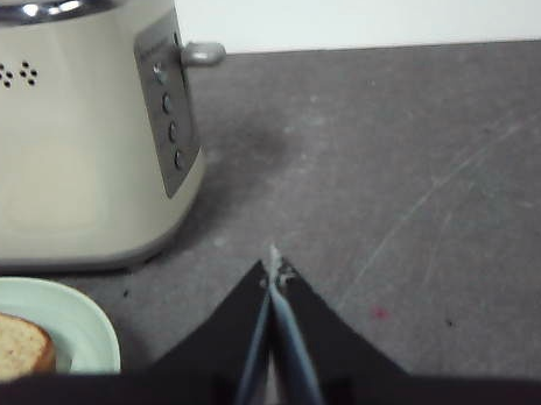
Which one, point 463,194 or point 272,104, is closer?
point 463,194

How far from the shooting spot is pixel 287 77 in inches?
25.82

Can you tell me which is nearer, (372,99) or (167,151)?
(167,151)

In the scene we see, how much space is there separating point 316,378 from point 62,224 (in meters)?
0.279

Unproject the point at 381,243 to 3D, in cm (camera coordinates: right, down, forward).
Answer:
(7.5, 2.8, 35.6)

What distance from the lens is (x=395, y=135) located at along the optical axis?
0.491 meters

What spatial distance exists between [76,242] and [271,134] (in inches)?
9.55

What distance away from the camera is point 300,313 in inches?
3.98

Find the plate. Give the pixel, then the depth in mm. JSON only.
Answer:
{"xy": [78, 319], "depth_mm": 302}

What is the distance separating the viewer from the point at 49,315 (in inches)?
12.28

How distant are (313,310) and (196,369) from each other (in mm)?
29

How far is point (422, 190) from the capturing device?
408mm

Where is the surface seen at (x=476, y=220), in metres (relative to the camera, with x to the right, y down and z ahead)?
(0.144, 0.012, 0.369)

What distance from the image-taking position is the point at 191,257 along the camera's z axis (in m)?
0.364

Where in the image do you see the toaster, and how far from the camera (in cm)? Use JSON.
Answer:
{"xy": [43, 116], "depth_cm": 28.4}

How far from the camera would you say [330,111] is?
0.554 m

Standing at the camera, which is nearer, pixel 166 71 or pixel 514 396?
pixel 514 396

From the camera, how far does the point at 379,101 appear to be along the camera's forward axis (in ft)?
1.846

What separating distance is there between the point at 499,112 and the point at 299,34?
1.053ft
